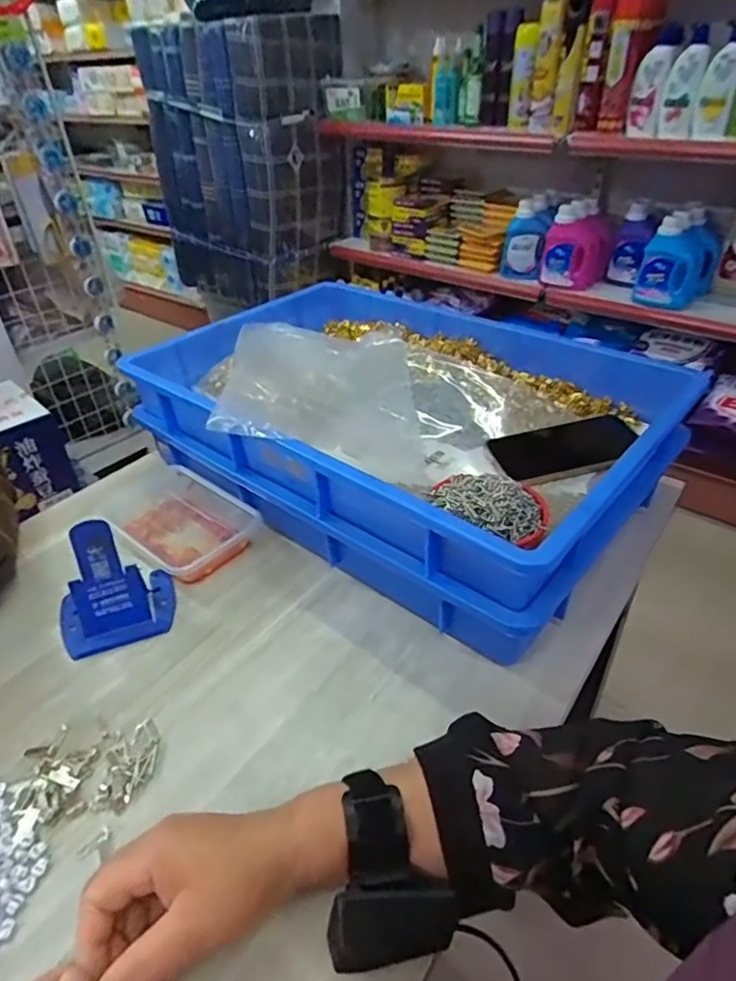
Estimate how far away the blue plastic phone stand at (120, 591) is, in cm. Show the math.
Edges: (101, 519), (101, 653)
Real size ≈ 12.3 cm
Size in pixels = 653 − 519 = 134 px
Focal length ≈ 590 px
Distance = focal length × real size / size in pixels = 590 × 12.3 / 134 = 54.2 cm
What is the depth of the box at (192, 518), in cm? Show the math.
Edges: (121, 493), (232, 559)
Real size ≈ 14.4 cm
Size in pixels = √((232 − 121)² + (559 − 493)²) = 129 px
Distance = focal length × real size / size in pixels = 590 × 14.4 / 129 = 65.9 cm
